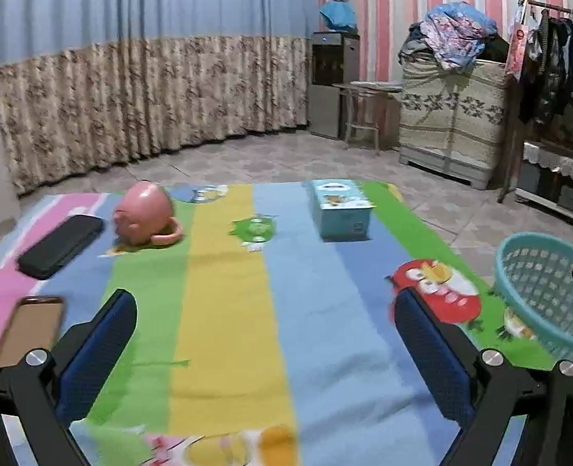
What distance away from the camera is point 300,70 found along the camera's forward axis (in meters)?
2.881

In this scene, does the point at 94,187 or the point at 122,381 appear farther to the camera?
the point at 94,187

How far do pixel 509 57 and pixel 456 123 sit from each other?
24.40 inches

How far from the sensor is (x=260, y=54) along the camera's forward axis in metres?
2.565

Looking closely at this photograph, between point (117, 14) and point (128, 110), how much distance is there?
769 millimetres

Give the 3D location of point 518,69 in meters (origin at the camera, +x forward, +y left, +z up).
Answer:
(1.337, -1.438, 0.927)

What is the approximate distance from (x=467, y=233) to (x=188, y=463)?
1600 millimetres

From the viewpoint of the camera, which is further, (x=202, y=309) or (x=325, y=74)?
(x=325, y=74)

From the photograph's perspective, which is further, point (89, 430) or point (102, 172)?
point (102, 172)

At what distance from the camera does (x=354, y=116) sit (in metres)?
2.738

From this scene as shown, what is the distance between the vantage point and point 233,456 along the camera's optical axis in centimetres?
17.3

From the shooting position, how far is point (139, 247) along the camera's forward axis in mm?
412

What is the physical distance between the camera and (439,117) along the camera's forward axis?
6.294ft

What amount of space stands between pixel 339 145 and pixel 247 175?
3.598 feet

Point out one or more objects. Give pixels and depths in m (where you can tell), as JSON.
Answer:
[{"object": "teal mesh basket", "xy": [544, 287]}, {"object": "striped cartoon tablecloth", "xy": [233, 287], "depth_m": 0.352}, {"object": "pink mug", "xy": [142, 213], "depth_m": 0.396}, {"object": "teal tissue box", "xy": [338, 208], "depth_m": 0.431}, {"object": "black phone", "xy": [58, 247], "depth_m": 0.370}]

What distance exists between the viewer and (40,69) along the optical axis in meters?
1.442

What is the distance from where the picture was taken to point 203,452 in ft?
0.565

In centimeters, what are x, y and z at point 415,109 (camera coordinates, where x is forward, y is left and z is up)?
(205.1, -95.8, 87.7)
